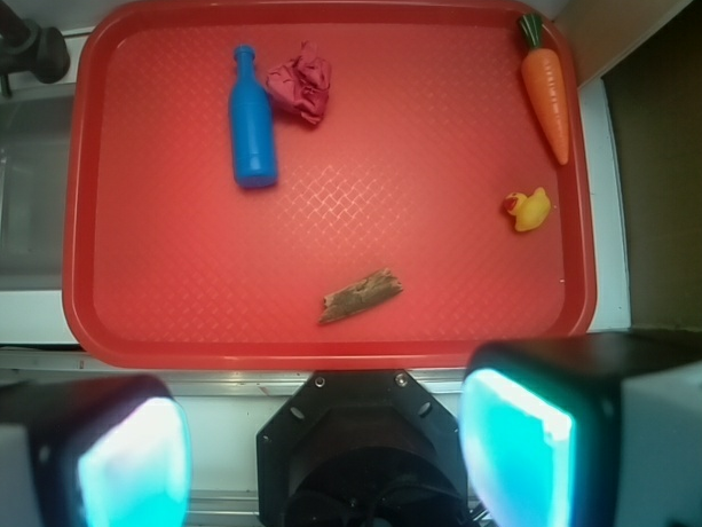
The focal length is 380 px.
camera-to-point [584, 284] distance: 29.9 cm
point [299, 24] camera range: 31.3 cm
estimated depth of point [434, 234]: 30.4 cm
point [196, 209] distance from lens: 29.3 cm
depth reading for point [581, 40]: 30.5 cm
